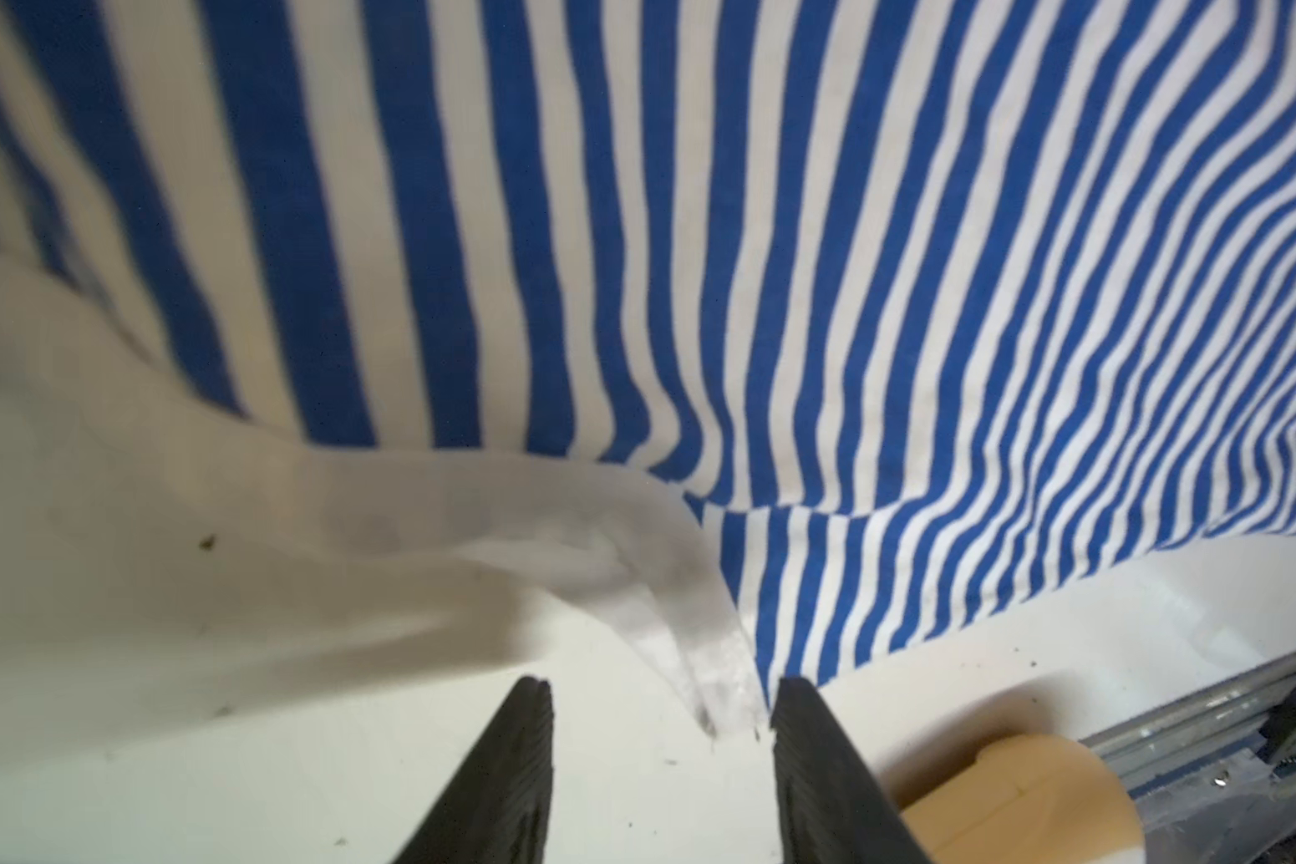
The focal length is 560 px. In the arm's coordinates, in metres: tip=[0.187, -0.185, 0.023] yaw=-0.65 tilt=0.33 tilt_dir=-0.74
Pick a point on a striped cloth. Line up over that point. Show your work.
Striped cloth: at (937, 220)
Spot straight below the gripper: (634, 636)
Gap right in the picture ≈ 0.049 m
Gap up in the picture ≈ 0.071 m
Picture right, in the arm's axes = (cos(yaw), sin(yaw)) = (cos(-0.65), sin(-0.65)) = (0.796, -0.605)
Picture up, in the arm's axes = (-sin(yaw), cos(yaw)) = (0.605, 0.796)
Move = gap right · picture right + gap up · picture up = 0.049 · (0.796, -0.605) + 0.071 · (0.605, 0.796) = (0.082, 0.027) m
Goal = tip + move = (0.187, -0.185) + (0.082, 0.027) = (0.269, -0.158) m
Length of the move = √(0.082² + 0.027²) = 0.086 m
Lined up already (within 0.02 m)? 0.086 ≥ 0.02, so no
